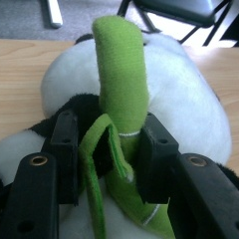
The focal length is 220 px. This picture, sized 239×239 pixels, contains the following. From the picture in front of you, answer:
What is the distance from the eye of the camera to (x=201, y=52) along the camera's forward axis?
392mm

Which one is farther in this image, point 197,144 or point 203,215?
point 197,144

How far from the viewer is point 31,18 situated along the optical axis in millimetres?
1317

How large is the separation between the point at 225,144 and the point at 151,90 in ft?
0.191

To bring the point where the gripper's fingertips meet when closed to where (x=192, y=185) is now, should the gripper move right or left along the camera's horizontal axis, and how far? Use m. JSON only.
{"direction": "right", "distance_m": 0.029}

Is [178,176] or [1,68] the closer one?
[178,176]

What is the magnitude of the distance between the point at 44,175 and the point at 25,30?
4.621ft

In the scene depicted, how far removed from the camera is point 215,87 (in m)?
0.344

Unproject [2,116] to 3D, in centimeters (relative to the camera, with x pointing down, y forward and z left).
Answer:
(-0.3, 20.6, 12.0)

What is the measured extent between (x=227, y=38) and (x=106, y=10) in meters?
0.842

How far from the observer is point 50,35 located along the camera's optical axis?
127.2 cm

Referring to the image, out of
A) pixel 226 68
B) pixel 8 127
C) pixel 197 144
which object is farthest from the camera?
pixel 226 68

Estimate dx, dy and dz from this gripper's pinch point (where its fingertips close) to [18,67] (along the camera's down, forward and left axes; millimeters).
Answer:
(-72, 136, 115)

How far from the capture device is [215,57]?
0.396 meters

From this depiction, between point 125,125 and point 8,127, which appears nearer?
point 125,125

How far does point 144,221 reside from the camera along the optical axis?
8.7 centimetres

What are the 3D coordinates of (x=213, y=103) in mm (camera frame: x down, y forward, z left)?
(-9, 121, -48)

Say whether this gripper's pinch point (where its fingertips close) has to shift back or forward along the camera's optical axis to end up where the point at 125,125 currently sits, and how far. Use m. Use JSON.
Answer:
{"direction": "back", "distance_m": 0.031}

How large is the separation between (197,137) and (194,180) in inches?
1.81

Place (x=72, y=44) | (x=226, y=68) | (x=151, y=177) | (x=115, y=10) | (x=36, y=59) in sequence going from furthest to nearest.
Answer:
(x=115, y=10) > (x=226, y=68) > (x=72, y=44) > (x=36, y=59) > (x=151, y=177)

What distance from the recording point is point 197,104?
108mm

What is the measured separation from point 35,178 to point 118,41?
0.050m

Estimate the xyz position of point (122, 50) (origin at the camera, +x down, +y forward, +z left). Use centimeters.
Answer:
(-2.3, 7.2, -0.1)

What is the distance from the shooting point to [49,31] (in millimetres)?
1294

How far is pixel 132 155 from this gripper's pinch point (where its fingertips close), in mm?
30

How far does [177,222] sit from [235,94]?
32.1cm

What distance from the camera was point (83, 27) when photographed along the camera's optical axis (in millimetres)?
1417
